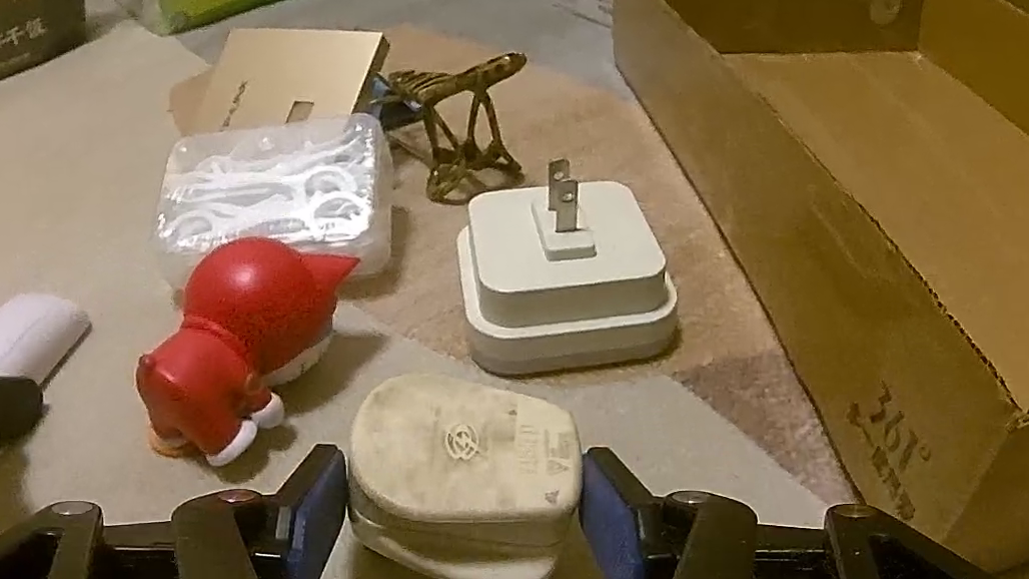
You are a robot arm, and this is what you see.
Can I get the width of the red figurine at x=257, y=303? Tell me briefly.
Best guess: 38 millimetres.
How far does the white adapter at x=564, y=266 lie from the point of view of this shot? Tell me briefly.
Around 213 millimetres.
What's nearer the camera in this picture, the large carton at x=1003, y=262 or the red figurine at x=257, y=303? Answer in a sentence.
Pretty sure it's the red figurine.
